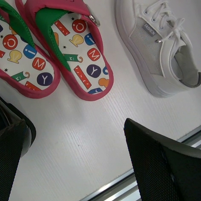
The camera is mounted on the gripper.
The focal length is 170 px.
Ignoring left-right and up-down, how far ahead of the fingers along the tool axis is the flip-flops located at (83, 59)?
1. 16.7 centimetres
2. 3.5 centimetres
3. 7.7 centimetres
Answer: 1. 16.7 centimetres
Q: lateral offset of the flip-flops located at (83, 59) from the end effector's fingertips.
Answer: right 1.5 centimetres
